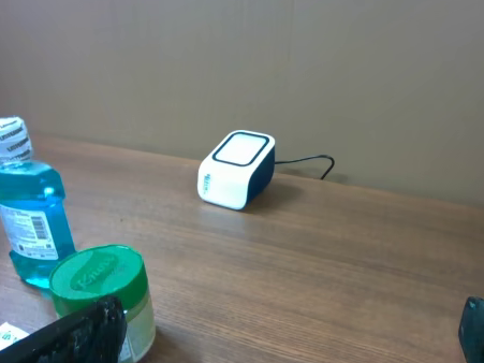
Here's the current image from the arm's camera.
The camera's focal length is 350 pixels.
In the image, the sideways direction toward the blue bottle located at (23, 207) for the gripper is left.
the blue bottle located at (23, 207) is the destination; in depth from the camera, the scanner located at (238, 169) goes closer
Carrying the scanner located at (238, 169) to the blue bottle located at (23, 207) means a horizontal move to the left in the frame.
